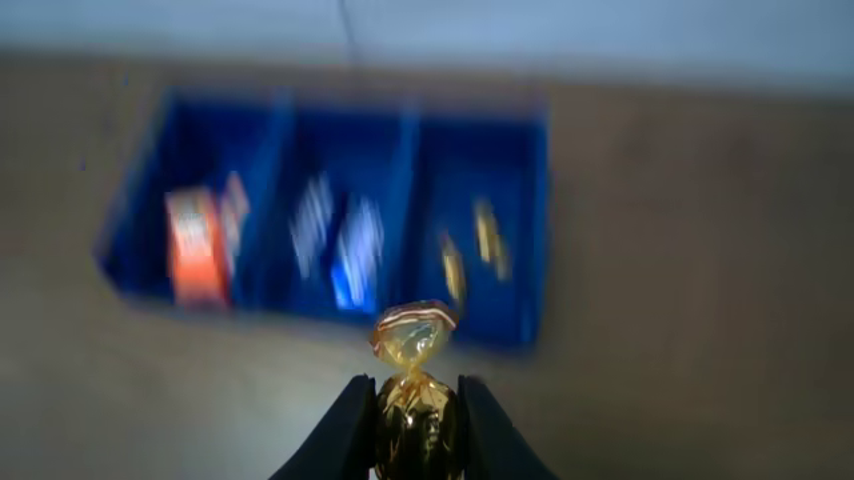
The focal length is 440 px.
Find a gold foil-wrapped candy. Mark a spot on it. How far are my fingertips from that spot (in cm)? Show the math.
Where the fingertips would meet: at (426, 378), depth ~ 9.9 cm
Gold foil-wrapped candy: at (416, 419), depth ~ 8.1 cm
Forward = object depth - fingertip depth = 8.1 - 9.9 = -1.8 cm
Right of the fingertips ~ -0.2 cm
Down from the fingertips ~ 0.2 cm
Distance = sqrt(forward**2 + right**2 + down**2) = sqrt((-1.8)**2 + (-0.2)**2 + 0.2**2) = 1.8 cm
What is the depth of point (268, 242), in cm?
31.2
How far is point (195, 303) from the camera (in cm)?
32.8
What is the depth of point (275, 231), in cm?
32.1
